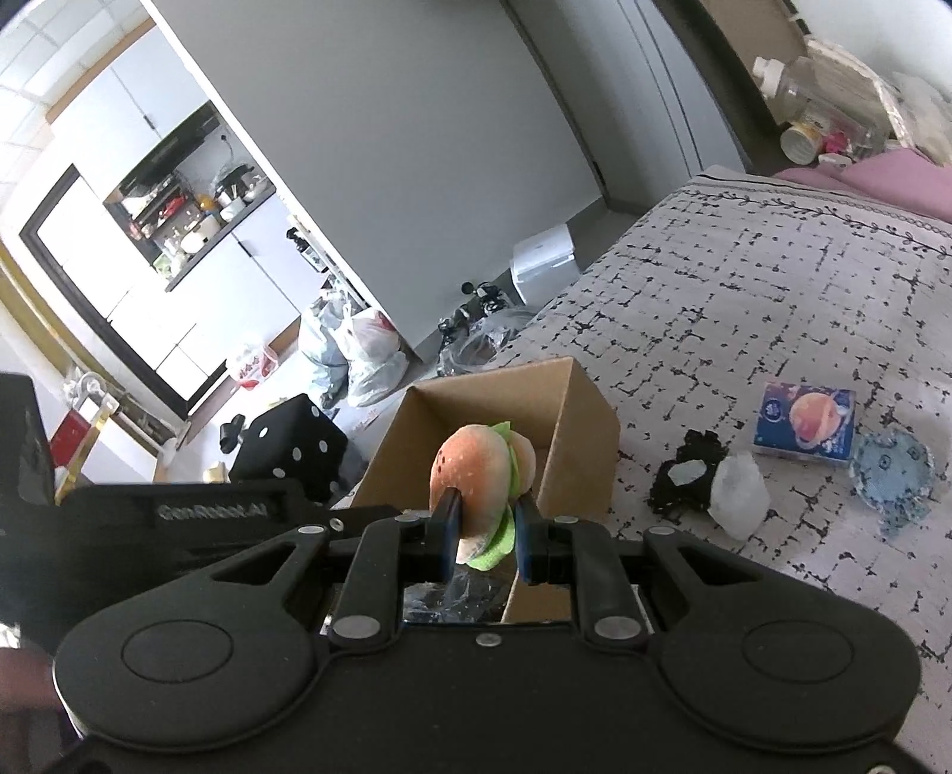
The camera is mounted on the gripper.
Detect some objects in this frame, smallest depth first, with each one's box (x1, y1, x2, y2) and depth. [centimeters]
1. blue soap box: [754, 382, 856, 464]; 24.1 cm
2. brown cardboard box: [353, 358, 620, 623]; 26.1 cm
3. black and white plush: [647, 429, 728, 516]; 27.3 cm
4. clear plastic bottle: [753, 57, 887, 164]; 44.9 cm
5. white plastic bin: [511, 224, 581, 307]; 125.8 cm
6. white plastic bag: [331, 304, 408, 407]; 137.3 cm
7. white plastic bag: [298, 291, 348, 408]; 150.3 cm
8. black range hood: [109, 102, 220, 201]; 176.6 cm
9. white plastic bag: [226, 340, 278, 391]; 214.8 cm

